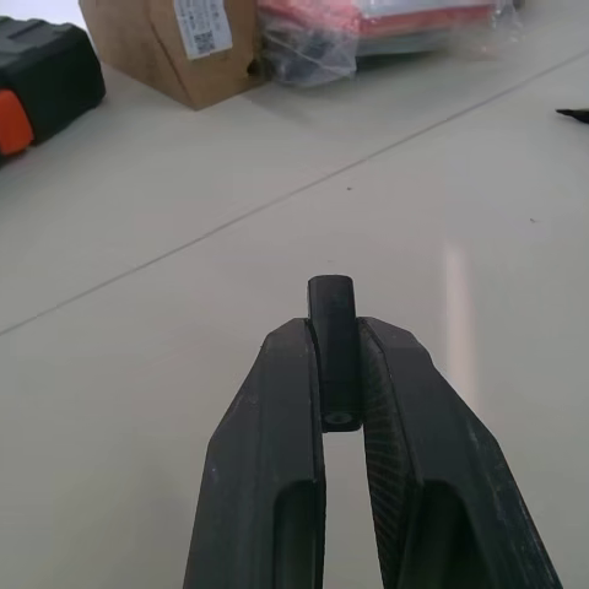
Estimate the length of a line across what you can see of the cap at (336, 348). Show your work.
Actual size: about 3.1 cm
Opposite edges: (327, 274), (346, 430)
Apparent size = sqrt((346 - 327)^2 + (430 - 274)^2) = 157 px
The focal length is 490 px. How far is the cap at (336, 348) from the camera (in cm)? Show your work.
Depth = focal length * actual size / apparent size = 490 * 3.1 / 157 = 9.7 cm
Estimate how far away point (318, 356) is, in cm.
9.0
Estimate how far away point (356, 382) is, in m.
0.087
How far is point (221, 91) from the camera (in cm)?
42.8
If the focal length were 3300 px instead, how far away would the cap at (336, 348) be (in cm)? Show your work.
Depth = focal length * actual size / apparent size = 3300 * 3.1 / 157 = 65.2 cm
